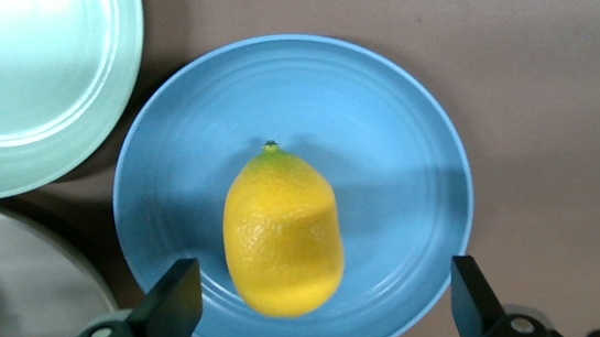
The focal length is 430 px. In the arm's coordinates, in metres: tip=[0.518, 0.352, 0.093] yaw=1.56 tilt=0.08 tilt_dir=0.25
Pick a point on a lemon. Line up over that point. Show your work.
Lemon: at (283, 234)
Going straight down, the gripper lands at: (330, 209)
Offset right in the image ≈ -0.021 m
Offset up in the image ≈ -0.004 m
Image right, in the arm's axes = (cos(yaw), sin(yaw)) = (cos(1.56), sin(1.56)) = (0.011, 1.000)
Image up, in the arm's axes = (-sin(yaw), cos(yaw)) = (-1.000, 0.011)
Move = offset right × image right + offset up × image up = -0.021 × (0.011, 1.000) + (-0.004) × (-1.000, 0.011) = (0.004, -0.021) m
Goal = tip + move = (0.518, 0.352) + (0.004, -0.021) = (0.522, 0.331) m
Distance to move = √(0.004² + (-0.021)²) = 0.021 m
Lined up to begin with (within 0.02 m)? 0.021 ≥ 0.02, so no
